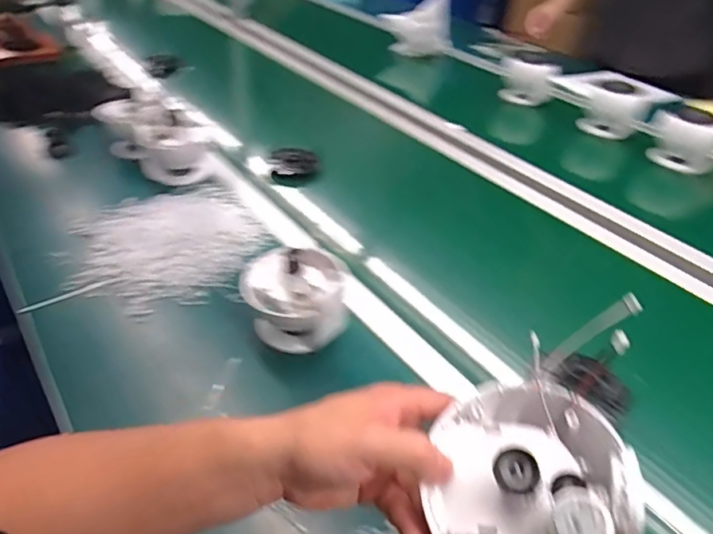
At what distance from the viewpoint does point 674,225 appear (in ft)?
3.81

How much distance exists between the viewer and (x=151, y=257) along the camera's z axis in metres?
0.74

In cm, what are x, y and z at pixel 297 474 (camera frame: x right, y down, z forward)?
(-3.5, 12.6, 32.0)

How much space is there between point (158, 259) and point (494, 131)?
1.07 metres

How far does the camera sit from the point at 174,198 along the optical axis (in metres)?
0.86

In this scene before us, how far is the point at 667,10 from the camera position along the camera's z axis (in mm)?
1513

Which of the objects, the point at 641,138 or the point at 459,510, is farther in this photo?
the point at 641,138

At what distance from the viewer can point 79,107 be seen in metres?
1.04

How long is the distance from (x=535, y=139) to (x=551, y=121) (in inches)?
2.63

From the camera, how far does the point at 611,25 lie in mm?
1720

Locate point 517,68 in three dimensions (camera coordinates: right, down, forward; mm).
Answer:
(420, -518, 1382)

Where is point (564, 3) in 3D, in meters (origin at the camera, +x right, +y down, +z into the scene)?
(0.606, -0.769, 1.542)

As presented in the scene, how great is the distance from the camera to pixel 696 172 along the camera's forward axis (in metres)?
1.11

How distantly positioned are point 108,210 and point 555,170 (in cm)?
104.4

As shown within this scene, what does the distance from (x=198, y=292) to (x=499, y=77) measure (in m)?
1.09

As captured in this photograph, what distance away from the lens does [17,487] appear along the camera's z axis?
323mm

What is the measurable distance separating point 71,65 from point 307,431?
1279 mm

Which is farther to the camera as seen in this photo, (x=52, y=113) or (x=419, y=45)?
(x=419, y=45)

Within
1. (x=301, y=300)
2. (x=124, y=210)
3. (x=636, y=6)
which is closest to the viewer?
(x=301, y=300)

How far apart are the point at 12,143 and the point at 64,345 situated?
57.2 centimetres

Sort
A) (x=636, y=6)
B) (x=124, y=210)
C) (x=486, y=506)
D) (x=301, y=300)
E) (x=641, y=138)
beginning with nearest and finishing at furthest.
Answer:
(x=486, y=506) → (x=301, y=300) → (x=124, y=210) → (x=641, y=138) → (x=636, y=6)

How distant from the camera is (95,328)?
2.123 feet
